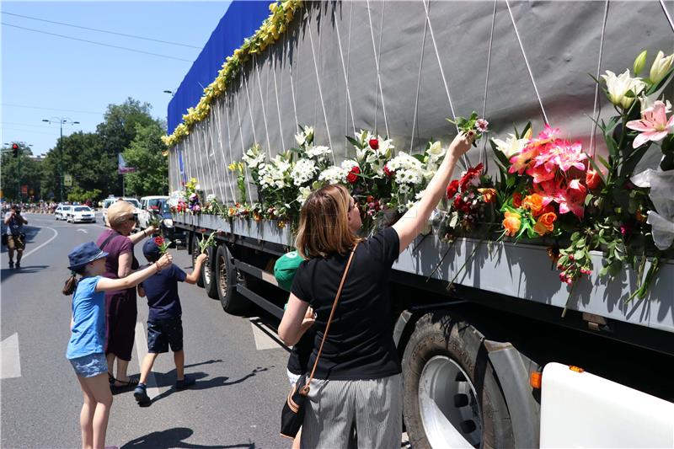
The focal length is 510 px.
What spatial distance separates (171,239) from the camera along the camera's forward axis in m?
14.5

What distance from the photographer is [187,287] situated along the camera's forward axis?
10461mm

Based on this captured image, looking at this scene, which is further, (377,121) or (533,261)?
(377,121)

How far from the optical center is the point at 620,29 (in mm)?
1820

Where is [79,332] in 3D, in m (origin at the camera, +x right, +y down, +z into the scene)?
(-1.75, 0.73, 3.45)

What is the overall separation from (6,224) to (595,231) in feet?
50.7

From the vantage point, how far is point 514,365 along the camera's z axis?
2.33 metres

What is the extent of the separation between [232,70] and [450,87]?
4.54 m

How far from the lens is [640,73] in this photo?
5.75 ft

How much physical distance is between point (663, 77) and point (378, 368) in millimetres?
1506

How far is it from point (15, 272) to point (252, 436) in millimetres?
12490

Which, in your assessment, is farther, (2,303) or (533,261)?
(2,303)

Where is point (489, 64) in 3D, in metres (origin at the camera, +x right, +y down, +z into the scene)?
(0.72, -0.75, 2.39)

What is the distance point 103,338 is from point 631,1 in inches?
139

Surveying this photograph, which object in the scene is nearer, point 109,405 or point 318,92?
point 109,405

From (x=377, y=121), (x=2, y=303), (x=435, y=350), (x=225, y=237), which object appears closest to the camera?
(x=435, y=350)

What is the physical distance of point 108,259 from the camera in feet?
15.4

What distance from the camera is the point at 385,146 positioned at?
126 inches

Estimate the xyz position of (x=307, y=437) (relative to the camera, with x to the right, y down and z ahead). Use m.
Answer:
(-0.13, 0.94, 2.24)

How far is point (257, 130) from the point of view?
5.83 meters

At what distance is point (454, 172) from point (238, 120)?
4.45 metres

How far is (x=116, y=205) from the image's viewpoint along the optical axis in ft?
15.1

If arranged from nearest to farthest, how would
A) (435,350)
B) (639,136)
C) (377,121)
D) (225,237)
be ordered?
(639,136) → (435,350) → (377,121) → (225,237)
